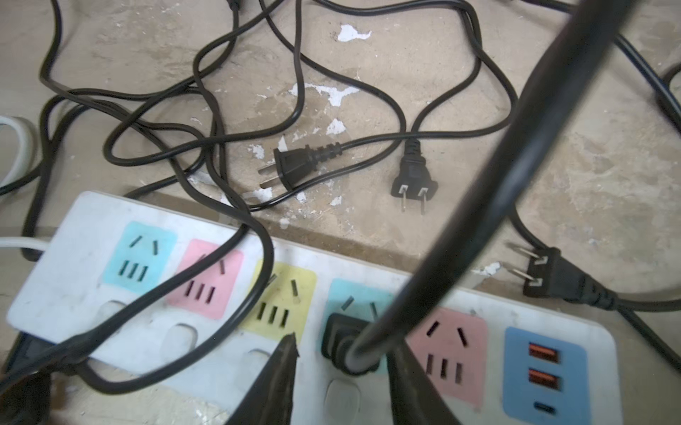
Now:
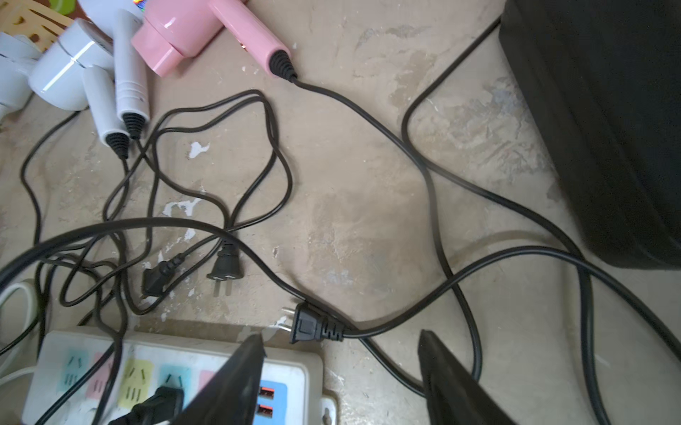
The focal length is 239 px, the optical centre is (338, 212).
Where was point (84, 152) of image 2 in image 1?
out of view
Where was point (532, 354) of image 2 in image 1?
out of view
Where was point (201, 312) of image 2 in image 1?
[354, 231]
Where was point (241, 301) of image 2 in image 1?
[423, 230]
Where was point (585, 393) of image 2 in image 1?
out of view
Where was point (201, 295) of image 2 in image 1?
[355, 208]
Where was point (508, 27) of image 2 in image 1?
out of view
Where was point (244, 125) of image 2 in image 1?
[426, 27]
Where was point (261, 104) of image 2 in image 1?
[452, 12]
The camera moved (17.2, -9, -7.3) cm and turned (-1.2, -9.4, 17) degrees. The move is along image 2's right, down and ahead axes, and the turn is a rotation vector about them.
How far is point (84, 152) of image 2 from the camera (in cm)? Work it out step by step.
Same point in image 1: out of view, so can't triangulate
Estimated depth ≈ 37.1 cm
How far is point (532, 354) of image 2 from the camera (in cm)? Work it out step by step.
Same point in image 1: out of view, so can't triangulate
Estimated depth ≈ 14.8 cm
